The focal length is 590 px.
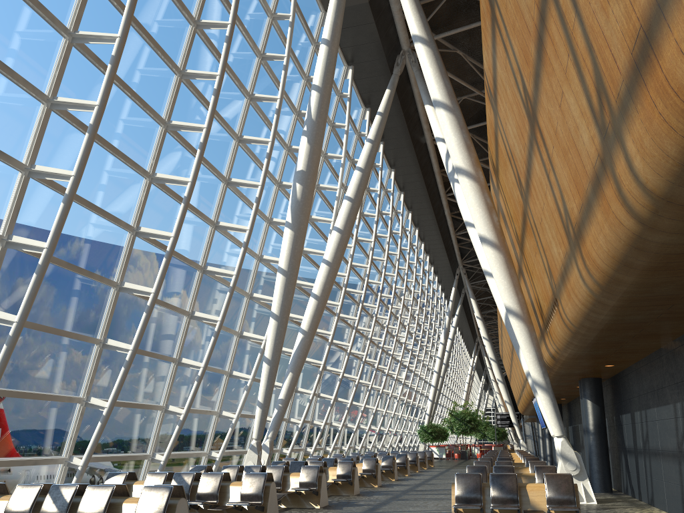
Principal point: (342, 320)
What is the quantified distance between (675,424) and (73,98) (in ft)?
37.8

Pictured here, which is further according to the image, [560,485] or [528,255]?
[528,255]

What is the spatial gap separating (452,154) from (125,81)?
23.4ft

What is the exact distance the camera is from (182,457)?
14.6 meters

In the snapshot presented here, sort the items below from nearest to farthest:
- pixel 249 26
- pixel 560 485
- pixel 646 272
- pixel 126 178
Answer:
pixel 646 272 → pixel 560 485 → pixel 126 178 → pixel 249 26

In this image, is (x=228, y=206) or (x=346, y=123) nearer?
(x=228, y=206)

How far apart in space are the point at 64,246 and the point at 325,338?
14.3 meters

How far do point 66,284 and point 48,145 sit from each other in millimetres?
2304

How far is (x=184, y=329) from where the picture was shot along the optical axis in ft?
45.1

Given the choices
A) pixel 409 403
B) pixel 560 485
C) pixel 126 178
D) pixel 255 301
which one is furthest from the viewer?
pixel 409 403

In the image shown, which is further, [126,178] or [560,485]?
[126,178]

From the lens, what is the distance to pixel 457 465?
3305 cm

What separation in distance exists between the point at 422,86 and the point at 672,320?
13575mm

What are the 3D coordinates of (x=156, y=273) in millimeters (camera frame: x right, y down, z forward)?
(-3899, -987, 12386)

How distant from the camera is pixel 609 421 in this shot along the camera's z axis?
1671 centimetres

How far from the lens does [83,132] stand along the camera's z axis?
978 centimetres

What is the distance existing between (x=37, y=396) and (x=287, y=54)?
979 centimetres

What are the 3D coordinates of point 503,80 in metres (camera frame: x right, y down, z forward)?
(2.32, -3.44, 8.45)

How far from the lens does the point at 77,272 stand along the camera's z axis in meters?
10.2

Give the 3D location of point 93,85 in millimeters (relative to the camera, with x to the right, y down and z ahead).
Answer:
(-4135, -3909, 9813)

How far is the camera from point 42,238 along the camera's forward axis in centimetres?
940

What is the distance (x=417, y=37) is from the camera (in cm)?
1372

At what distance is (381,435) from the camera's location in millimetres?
37886
